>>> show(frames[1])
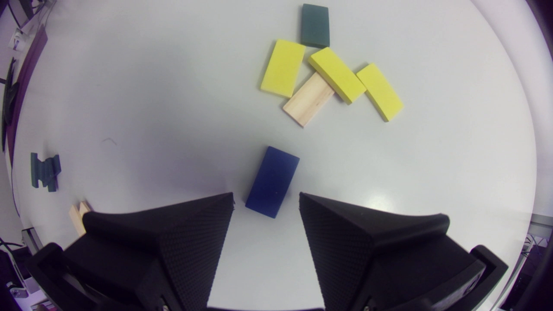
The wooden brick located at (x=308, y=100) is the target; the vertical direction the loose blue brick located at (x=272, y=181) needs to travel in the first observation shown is up.
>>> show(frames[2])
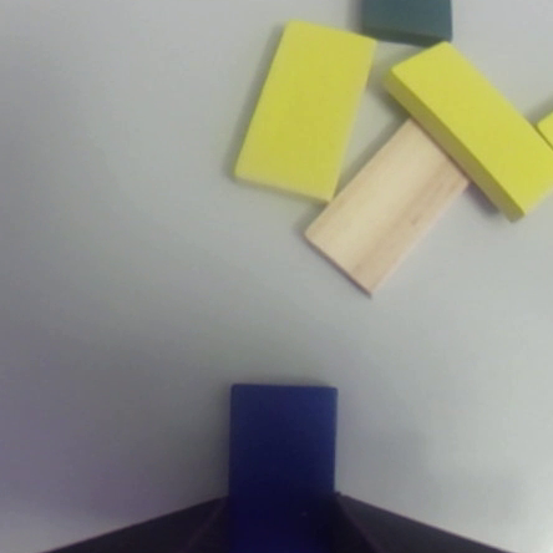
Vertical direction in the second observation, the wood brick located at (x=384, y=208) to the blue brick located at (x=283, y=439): down.
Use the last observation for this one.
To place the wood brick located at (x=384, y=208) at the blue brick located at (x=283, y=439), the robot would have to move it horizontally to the left in the image.
